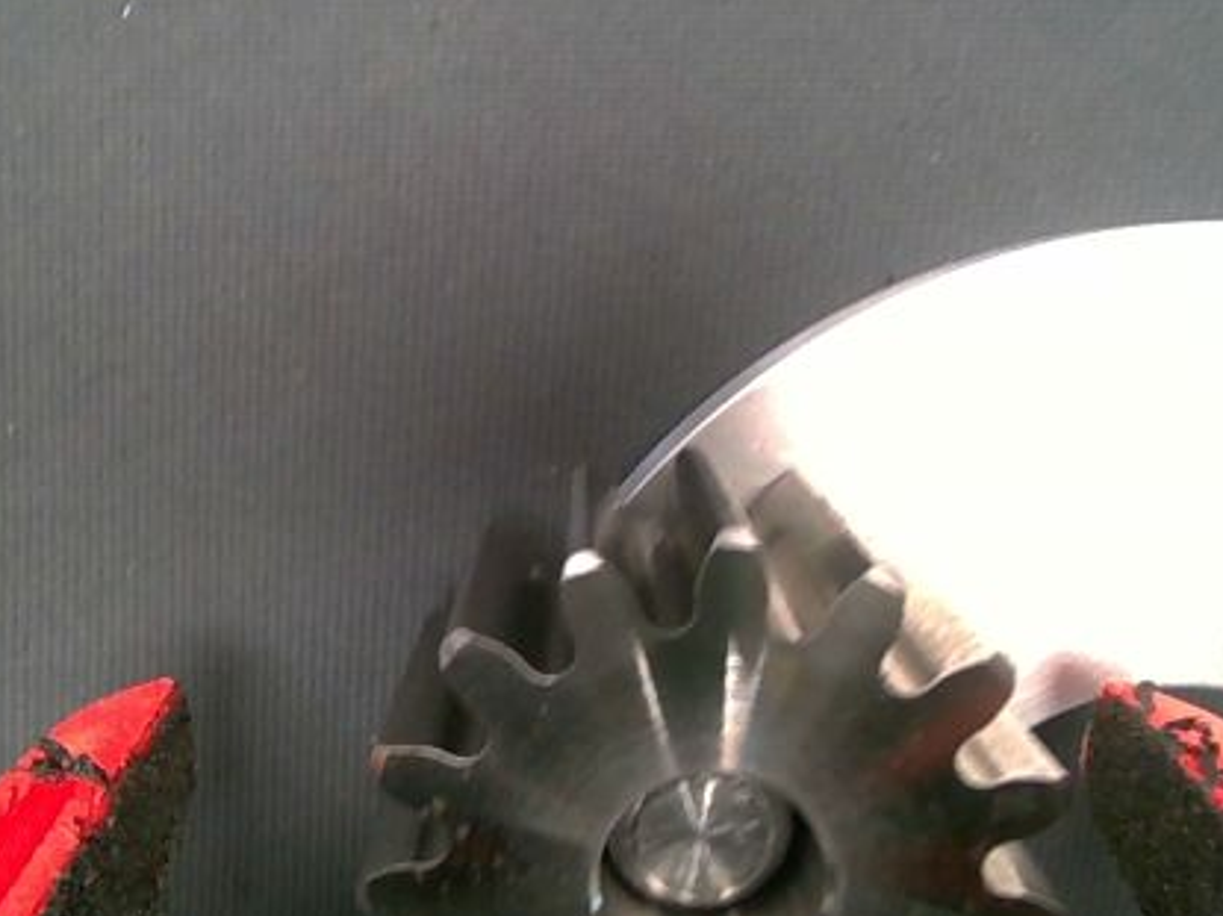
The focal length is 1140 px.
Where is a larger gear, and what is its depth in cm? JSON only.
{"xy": [720, 867], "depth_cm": 8.3}
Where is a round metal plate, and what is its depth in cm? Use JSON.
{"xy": [1118, 469], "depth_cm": 10.3}
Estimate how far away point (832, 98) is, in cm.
10.6
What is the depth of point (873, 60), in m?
0.105
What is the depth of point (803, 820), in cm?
8.1
